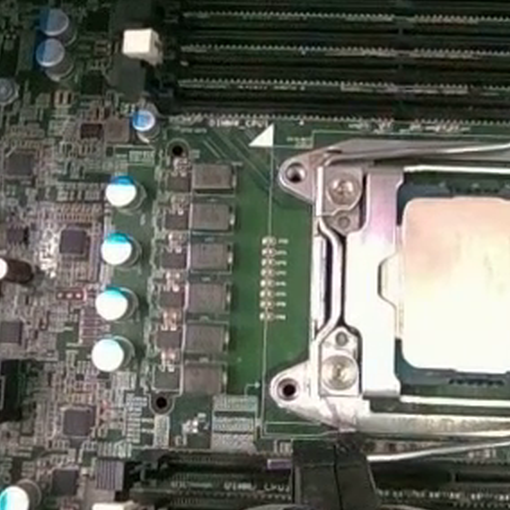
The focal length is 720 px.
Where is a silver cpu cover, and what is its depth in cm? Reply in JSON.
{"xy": [467, 286], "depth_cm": 17.7}
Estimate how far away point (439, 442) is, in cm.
17.6
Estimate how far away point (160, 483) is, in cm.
17.2
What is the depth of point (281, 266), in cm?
18.6
